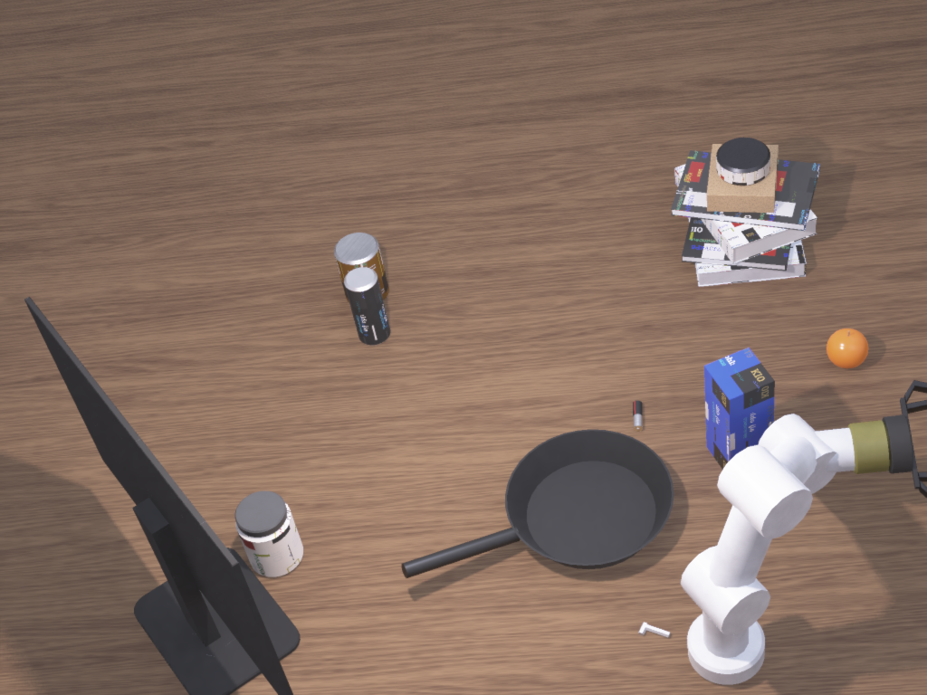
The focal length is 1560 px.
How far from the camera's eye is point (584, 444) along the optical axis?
7.548ft

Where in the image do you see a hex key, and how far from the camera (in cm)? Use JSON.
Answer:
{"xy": [654, 630], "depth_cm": 209.8}

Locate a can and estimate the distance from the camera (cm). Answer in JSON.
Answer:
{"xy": [367, 306], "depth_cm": 245.8}

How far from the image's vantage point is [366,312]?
246.8cm

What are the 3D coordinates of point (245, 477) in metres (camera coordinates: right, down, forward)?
(-0.332, 0.198, 2.380)

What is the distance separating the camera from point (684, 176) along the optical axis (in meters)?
2.568

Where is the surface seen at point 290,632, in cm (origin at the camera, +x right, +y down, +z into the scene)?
(-24.1, 39.6, 216.9)

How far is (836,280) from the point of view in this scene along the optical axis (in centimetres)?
249.2

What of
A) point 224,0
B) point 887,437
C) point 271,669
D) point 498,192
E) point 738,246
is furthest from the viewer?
point 224,0

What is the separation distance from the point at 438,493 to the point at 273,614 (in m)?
0.302

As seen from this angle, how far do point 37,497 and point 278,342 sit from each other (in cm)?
45.4

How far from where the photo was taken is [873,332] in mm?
2408

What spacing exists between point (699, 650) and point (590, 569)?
0.214 metres

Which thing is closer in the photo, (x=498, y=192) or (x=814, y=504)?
(x=814, y=504)

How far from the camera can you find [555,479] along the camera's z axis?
2.294 m

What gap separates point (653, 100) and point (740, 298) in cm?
52.5

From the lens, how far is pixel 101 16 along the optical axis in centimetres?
327.2

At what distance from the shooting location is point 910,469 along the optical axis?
2.092 m

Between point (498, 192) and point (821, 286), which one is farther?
point (498, 192)
